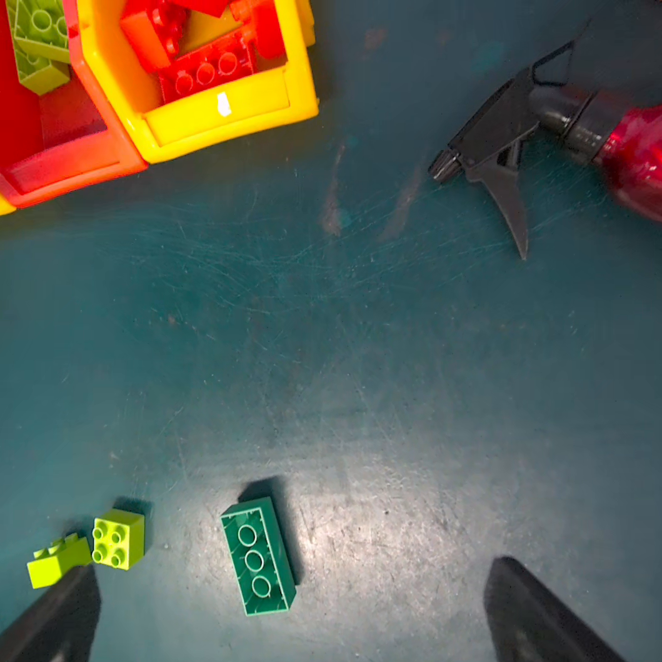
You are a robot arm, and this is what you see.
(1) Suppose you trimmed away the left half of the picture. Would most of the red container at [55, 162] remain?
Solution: no
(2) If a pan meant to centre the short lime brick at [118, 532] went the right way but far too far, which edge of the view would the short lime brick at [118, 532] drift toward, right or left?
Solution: right
